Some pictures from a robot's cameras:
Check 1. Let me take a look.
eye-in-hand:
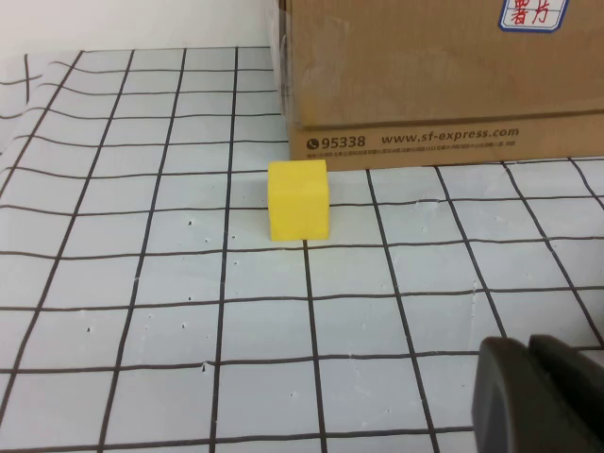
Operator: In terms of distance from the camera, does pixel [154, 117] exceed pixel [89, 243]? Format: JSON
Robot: {"value": true}
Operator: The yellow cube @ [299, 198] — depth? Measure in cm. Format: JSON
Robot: {"value_cm": 35.1}
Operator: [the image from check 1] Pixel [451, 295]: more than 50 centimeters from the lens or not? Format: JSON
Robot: {"value": false}
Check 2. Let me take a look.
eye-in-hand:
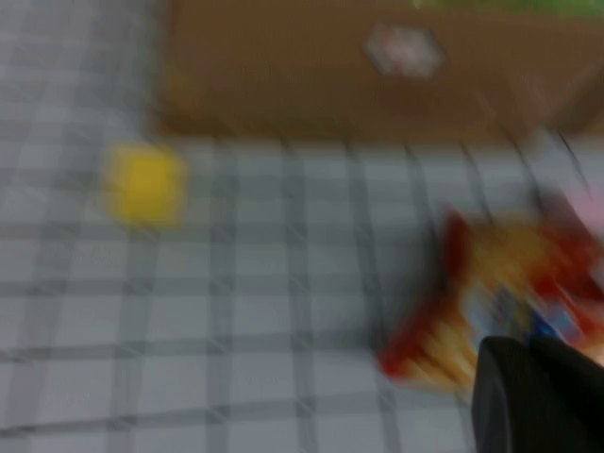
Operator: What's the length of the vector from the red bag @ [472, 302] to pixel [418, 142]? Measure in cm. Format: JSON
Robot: {"value_cm": 16.0}
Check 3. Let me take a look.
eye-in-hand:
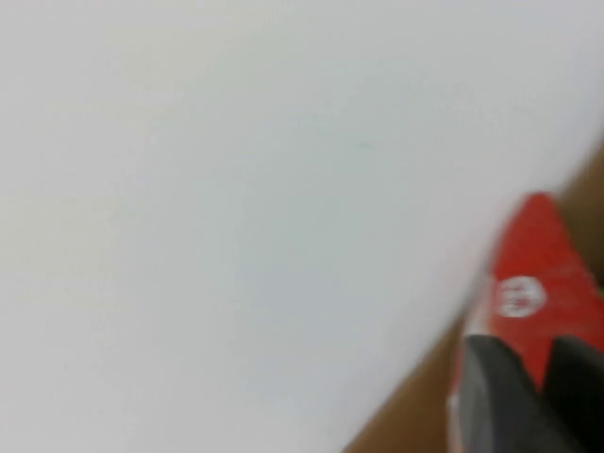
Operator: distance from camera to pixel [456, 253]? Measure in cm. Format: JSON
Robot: {"value_cm": 35.5}
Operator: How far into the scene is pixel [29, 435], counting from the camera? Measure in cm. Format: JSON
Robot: {"value_cm": 37.3}
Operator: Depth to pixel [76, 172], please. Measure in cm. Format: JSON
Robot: {"value_cm": 30.5}
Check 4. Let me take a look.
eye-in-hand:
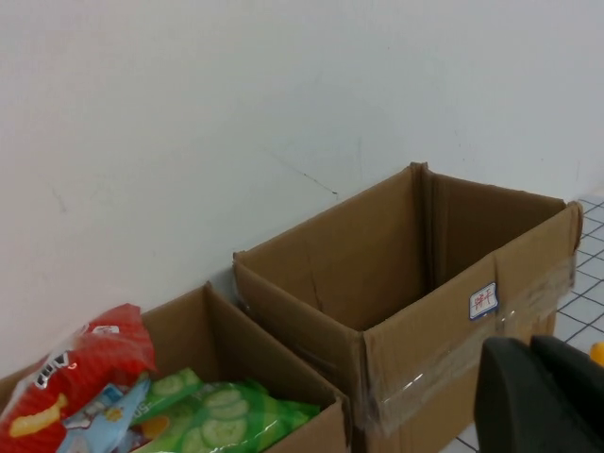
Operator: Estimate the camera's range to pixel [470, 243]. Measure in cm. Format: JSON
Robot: {"value_cm": 65.9}
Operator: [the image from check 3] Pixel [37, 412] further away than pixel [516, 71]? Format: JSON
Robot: {"value": true}
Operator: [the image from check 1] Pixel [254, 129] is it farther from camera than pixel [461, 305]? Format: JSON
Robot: {"value": true}
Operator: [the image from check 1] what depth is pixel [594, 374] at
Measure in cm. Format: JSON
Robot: {"value_cm": 9.3}
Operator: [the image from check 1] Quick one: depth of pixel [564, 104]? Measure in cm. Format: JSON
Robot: {"value_cm": 40.0}
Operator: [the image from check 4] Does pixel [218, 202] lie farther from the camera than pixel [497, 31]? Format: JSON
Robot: {"value": false}
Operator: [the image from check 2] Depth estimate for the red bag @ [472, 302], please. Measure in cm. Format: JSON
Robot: {"value_cm": 33.7}
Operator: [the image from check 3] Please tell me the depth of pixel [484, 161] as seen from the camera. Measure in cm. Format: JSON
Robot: {"value_cm": 33.1}
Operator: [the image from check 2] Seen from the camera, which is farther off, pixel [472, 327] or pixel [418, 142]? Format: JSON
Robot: {"value": "pixel [418, 142]"}
